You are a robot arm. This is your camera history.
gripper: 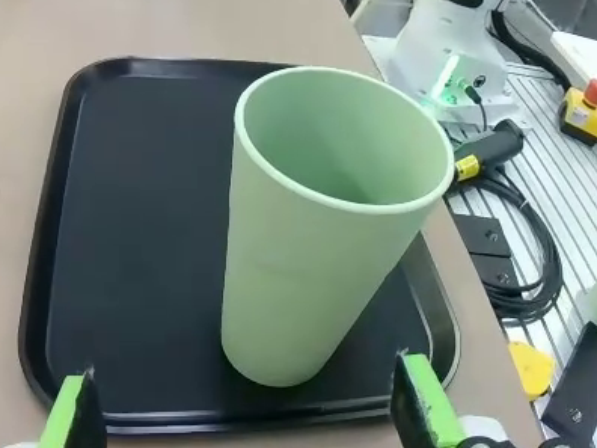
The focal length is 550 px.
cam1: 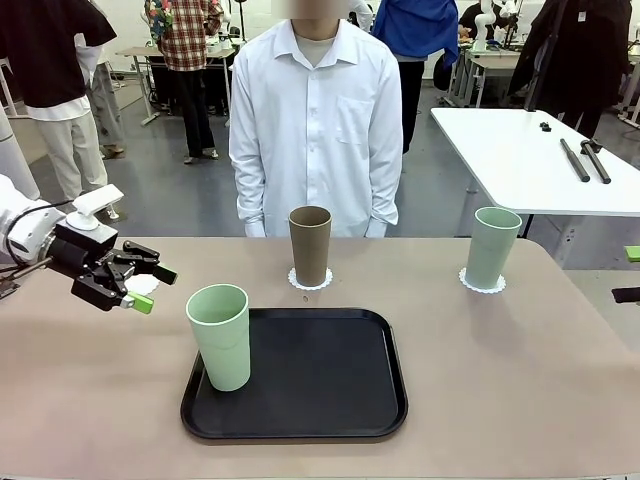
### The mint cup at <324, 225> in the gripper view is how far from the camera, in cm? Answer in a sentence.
The photo places the mint cup at <324, 225> in the gripper view at a depth of 19.1 cm.

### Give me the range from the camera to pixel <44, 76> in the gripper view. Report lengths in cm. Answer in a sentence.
The depth of pixel <44, 76> in the gripper view is 46.9 cm.

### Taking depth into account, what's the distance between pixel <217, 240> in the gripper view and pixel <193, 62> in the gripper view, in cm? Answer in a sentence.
The straight-line distance between pixel <217, 240> in the gripper view and pixel <193, 62> in the gripper view is 20.9 cm.

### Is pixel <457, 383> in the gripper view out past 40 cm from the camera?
No.

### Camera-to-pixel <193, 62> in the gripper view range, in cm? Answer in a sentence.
The distance from the camera to pixel <193, 62> in the gripper view is 49.4 cm.

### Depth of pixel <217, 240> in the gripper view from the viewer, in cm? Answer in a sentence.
From where the picture was taken, pixel <217, 240> in the gripper view is about 37.1 cm away.

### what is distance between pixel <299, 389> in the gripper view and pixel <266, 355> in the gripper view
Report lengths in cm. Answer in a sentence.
distance from pixel <299, 389> in the gripper view to pixel <266, 355> in the gripper view is roughly 4.8 cm

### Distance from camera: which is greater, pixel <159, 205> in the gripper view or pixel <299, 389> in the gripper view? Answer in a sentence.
Of pixel <159, 205> in the gripper view and pixel <299, 389> in the gripper view, the one with the larger depth is pixel <159, 205> in the gripper view.

